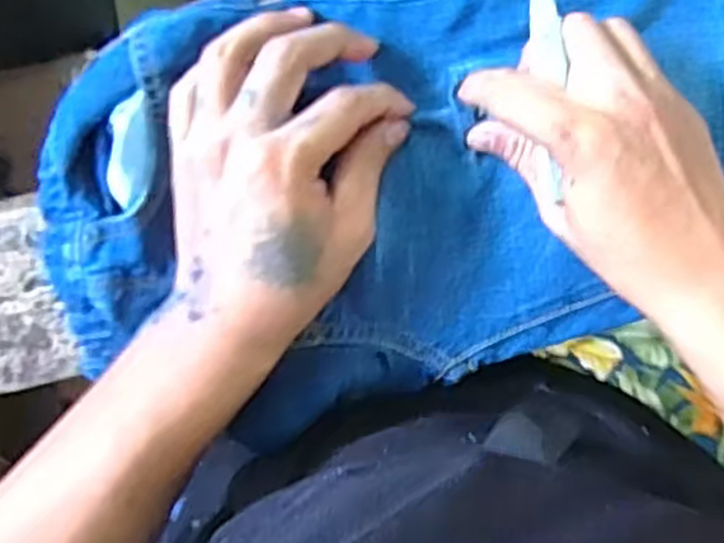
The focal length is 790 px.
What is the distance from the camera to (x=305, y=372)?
0.427 m

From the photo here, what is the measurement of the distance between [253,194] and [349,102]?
0.059 m

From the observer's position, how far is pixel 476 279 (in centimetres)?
40.8

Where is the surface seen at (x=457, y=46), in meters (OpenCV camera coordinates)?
(0.049, -0.114, 0.388)

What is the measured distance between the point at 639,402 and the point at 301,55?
1.019 feet

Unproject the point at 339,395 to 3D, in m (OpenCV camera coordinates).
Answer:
(-0.009, 0.062, 0.428)

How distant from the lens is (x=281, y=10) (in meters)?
0.387

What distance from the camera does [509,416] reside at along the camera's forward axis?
369mm

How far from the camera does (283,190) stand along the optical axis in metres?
0.340

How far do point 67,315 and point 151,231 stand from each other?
0.263ft

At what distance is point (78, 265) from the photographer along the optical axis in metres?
0.409

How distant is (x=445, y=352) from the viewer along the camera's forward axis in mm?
417

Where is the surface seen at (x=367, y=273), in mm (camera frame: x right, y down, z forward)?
(5, 0, 416)

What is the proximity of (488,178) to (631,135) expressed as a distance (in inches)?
3.72

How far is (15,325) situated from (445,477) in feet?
0.868

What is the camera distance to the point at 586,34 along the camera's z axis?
33.8 centimetres

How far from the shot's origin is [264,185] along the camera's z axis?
0.339 m

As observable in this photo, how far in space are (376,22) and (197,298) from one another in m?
0.155
